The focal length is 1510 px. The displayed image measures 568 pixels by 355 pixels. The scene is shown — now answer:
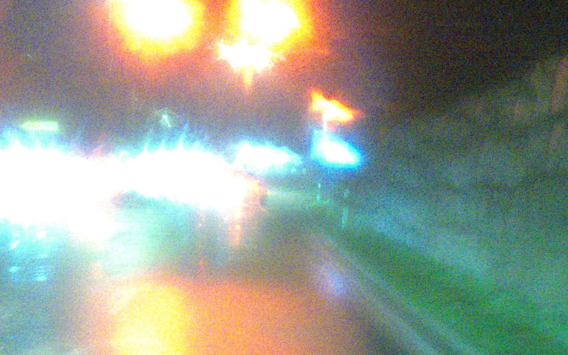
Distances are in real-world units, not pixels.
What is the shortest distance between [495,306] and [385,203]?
30.4 metres

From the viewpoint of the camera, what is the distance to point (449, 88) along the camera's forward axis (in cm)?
5072

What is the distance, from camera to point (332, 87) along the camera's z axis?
46569 mm

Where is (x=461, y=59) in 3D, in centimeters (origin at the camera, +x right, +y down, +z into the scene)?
(594, -392, 5048)

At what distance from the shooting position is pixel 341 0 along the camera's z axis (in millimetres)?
46202

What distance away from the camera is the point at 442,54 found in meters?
51.4

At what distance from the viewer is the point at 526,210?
17.3 metres

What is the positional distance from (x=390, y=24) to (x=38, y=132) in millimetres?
15748

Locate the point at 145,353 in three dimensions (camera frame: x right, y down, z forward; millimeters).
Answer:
(-1168, 1468, 12631)

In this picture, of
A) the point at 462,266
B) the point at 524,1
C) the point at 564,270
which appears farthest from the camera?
the point at 524,1

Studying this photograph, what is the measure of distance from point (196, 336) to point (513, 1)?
2359 cm

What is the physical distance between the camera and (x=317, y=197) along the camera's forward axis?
4652 centimetres

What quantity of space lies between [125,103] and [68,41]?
3109 millimetres

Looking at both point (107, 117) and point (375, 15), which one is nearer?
point (375, 15)

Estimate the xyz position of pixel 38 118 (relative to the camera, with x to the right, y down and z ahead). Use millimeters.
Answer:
(-9073, -2176, 55673)

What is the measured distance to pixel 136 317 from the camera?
51.0 feet

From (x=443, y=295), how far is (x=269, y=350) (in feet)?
16.4

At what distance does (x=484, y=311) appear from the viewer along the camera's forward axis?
15410 mm

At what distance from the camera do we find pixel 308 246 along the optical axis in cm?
4657

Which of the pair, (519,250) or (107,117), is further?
(107,117)

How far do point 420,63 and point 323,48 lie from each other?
788 cm

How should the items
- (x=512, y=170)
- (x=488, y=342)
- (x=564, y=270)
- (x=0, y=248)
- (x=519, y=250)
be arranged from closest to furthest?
(x=488, y=342)
(x=564, y=270)
(x=519, y=250)
(x=512, y=170)
(x=0, y=248)

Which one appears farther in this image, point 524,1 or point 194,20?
point 194,20
